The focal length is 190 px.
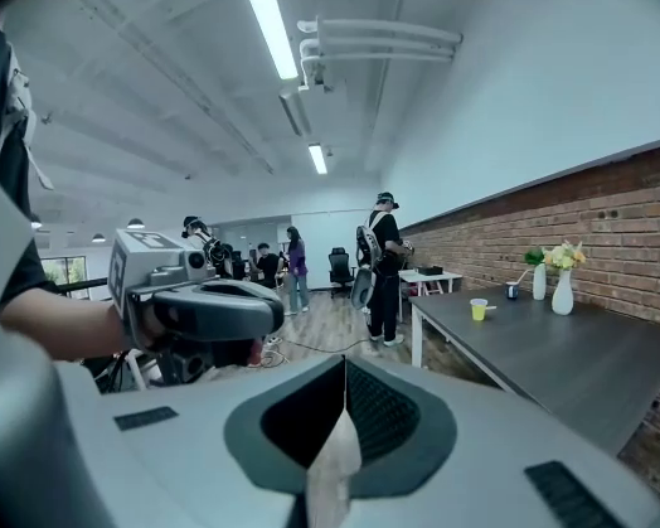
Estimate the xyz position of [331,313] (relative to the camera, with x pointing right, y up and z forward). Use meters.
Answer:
(0.028, -0.899, 3.408)

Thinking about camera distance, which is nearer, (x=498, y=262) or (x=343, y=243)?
(x=498, y=262)

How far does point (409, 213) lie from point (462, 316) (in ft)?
8.26

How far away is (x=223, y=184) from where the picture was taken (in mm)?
5109

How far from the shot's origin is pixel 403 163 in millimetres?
2906

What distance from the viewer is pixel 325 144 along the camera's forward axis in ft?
11.59

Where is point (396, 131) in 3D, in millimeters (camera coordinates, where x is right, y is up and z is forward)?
(1169, 2430, 2918)

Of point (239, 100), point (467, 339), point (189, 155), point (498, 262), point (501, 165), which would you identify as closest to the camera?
point (467, 339)

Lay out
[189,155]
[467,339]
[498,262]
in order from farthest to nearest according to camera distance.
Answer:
1. [189,155]
2. [498,262]
3. [467,339]

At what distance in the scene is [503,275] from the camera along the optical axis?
1.15 metres

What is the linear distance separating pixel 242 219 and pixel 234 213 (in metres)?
0.30

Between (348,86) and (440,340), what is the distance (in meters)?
3.47

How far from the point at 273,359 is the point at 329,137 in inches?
149.34

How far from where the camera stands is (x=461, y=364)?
1.39 meters

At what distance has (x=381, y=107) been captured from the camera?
91.50 inches

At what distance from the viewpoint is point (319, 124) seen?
229.7 cm

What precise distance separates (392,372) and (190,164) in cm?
587.5

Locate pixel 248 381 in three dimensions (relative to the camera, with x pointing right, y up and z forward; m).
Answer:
(-0.033, -0.047, 0.067)

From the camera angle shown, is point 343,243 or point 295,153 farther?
point 343,243

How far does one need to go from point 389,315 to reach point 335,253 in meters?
2.99

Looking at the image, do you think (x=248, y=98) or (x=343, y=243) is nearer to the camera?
(x=248, y=98)

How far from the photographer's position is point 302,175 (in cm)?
496.2

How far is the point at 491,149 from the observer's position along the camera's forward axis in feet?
3.10
